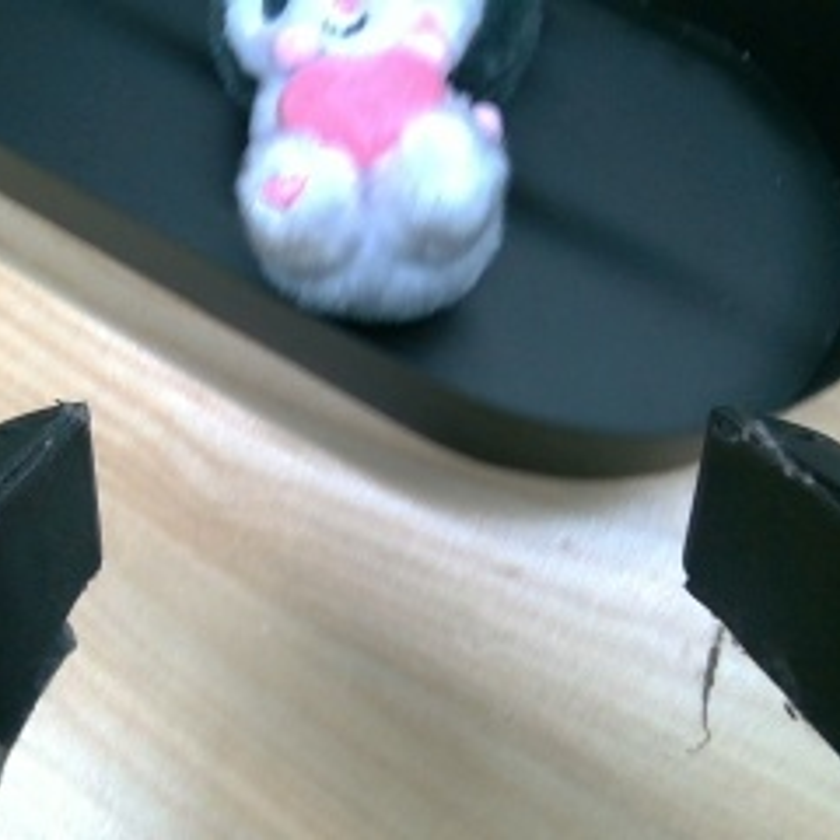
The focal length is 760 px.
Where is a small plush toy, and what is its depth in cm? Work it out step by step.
Location: (372, 183)
Endpoints: (243, 161), (505, 161)
Span in pixels = 505 − 243 = 262 px
Actual span ≈ 4.9 cm
Distance = focal length × actual span ÷ span in pixels = 760 × 4.9 ÷ 262 = 14.2 cm
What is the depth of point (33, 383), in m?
0.176
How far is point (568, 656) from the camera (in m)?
0.155
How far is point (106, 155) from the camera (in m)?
0.200
